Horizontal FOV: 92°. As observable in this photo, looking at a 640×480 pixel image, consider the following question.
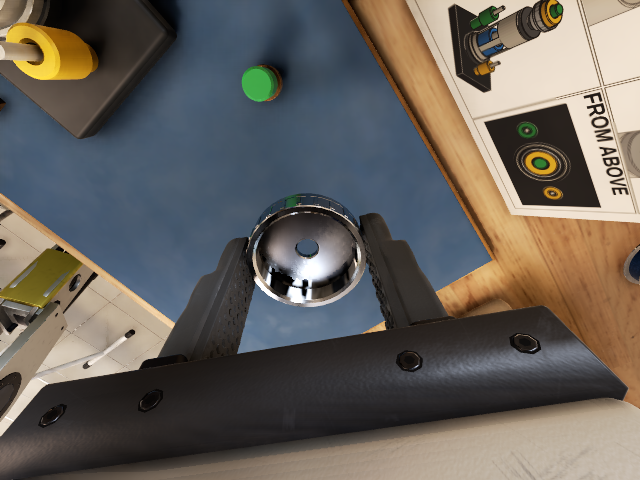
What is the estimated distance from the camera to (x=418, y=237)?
30.7 centimetres

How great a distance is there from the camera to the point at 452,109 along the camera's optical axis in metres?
0.26

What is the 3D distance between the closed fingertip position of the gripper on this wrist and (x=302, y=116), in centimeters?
14.3

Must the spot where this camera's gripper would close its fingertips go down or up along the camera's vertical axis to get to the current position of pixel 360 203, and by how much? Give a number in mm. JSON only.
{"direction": "up", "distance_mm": 36}

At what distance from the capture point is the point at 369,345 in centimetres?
6.2

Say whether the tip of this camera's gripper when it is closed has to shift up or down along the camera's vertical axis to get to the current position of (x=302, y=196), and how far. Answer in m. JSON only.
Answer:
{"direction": "up", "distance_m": 0.021}

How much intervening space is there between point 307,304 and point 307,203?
5.2 centimetres

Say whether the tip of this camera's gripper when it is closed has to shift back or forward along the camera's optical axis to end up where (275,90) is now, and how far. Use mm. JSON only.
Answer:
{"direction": "forward", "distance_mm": 62}

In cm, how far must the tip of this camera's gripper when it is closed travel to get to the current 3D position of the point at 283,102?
14.7

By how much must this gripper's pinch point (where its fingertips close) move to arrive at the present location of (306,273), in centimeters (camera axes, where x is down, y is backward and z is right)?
(1.5, -0.3, 0.0)

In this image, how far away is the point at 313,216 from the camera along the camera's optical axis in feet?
0.46

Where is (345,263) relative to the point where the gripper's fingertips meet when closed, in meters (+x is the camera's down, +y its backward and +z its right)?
(0.010, -0.001, 0.019)

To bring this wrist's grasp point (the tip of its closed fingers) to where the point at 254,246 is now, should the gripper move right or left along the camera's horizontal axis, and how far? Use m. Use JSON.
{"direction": "left", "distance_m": 0.022}

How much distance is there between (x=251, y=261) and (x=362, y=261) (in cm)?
5.0

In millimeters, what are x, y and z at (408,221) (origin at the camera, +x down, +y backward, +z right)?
(-18, -299, 86)

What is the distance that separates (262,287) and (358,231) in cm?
5.2

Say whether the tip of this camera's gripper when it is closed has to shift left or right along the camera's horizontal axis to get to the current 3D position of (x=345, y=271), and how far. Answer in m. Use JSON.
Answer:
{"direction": "right", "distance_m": 0.019}

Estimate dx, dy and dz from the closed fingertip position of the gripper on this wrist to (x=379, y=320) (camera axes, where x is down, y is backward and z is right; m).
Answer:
(0.091, -0.205, 0.075)

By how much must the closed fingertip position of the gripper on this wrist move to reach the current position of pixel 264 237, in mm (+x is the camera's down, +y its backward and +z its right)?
(-3, 7, -20)

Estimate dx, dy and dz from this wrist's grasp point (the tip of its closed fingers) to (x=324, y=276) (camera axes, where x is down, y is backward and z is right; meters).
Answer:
(0.017, -0.004, 0.009)
